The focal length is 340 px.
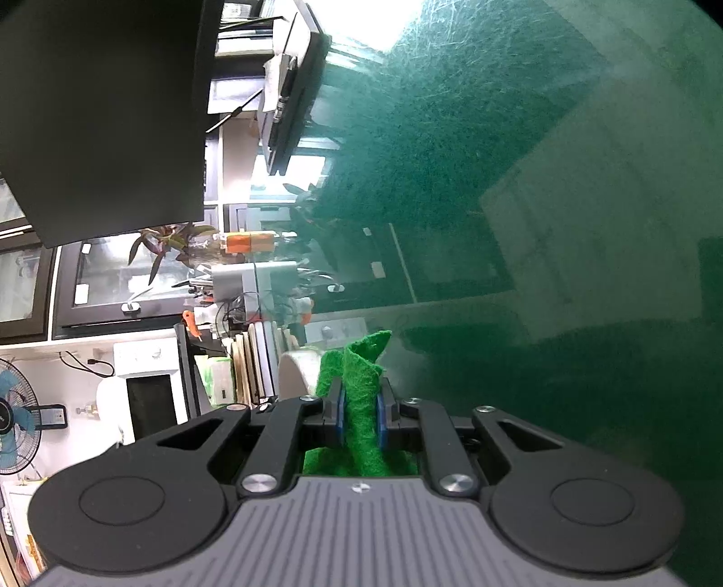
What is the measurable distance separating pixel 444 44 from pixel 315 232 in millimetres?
218

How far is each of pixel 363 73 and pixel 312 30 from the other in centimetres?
14.1

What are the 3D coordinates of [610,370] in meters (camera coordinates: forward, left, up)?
(0.086, -0.080, -0.020)

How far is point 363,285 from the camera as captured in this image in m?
0.239

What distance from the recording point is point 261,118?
0.463 metres

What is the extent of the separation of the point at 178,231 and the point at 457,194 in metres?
0.782

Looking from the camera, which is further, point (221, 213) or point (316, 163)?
point (221, 213)

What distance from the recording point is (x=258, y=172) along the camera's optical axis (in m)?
0.581

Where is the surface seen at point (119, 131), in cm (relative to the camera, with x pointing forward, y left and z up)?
(30.0, 31.5, 22.8)

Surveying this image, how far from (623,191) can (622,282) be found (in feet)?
0.093

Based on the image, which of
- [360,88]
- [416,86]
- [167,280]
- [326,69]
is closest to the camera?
[416,86]

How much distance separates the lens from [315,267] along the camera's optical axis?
0.328m

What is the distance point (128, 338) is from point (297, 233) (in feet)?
3.578

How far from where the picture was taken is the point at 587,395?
0.095 meters

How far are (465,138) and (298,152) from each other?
0.865 ft

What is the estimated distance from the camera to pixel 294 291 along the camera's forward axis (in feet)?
1.318

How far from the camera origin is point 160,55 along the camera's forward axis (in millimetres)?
234

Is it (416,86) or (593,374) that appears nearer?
(593,374)

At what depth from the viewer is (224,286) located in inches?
26.41

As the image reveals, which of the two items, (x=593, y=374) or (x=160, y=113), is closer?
(x=593, y=374)

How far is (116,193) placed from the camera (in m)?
0.390

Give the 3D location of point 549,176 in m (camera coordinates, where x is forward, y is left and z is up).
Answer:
(0.099, -0.065, 0.047)

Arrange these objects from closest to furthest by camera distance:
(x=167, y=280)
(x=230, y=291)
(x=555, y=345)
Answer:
(x=555, y=345)
(x=230, y=291)
(x=167, y=280)
